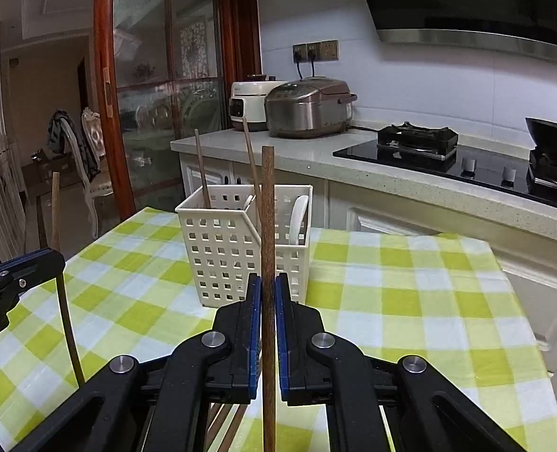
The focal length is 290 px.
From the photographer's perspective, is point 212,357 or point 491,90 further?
point 491,90

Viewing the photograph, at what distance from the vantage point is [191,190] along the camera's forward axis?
123.3 centimetres

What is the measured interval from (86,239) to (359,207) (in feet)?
7.794

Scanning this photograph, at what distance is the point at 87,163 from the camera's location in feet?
6.641

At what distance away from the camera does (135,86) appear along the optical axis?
3.628 ft

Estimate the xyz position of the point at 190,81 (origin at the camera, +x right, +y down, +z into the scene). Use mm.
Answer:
(-450, -740, 1321)

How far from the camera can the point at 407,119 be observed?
103.2cm

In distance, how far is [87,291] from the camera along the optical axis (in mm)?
402

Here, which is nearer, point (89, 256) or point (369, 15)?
point (89, 256)

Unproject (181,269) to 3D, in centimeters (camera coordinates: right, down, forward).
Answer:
(-16.1, 7.4, 46.5)

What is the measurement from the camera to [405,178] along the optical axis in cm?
54.9

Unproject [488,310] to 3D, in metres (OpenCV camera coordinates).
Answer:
(0.299, 0.123, 0.324)

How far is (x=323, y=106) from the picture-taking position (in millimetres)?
943

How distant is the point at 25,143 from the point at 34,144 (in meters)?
0.197

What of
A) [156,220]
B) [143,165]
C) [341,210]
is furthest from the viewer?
[143,165]

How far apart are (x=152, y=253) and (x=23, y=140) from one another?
530.3cm

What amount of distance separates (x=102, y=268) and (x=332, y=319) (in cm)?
40.6

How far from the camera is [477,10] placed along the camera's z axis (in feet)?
1.809

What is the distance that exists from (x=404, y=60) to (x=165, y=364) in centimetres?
121.8

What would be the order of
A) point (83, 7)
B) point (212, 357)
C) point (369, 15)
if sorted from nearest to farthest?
point (212, 357)
point (369, 15)
point (83, 7)

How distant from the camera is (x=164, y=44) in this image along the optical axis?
44.51 inches

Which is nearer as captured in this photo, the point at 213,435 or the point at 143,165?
the point at 213,435

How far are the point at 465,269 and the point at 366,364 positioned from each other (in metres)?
0.450
